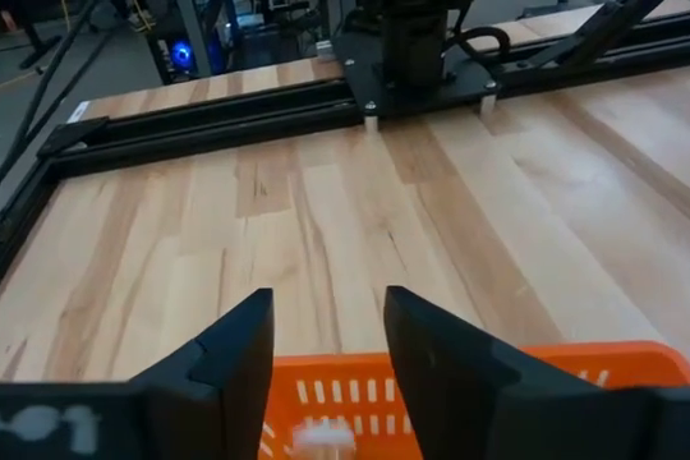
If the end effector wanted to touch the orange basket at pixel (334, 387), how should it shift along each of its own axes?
0.5 cm to the right, 6.0 cm down, 3.8 cm forward
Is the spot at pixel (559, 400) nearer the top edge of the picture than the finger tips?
No
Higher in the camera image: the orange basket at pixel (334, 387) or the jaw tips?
The jaw tips
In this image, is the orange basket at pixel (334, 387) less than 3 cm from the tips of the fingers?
No
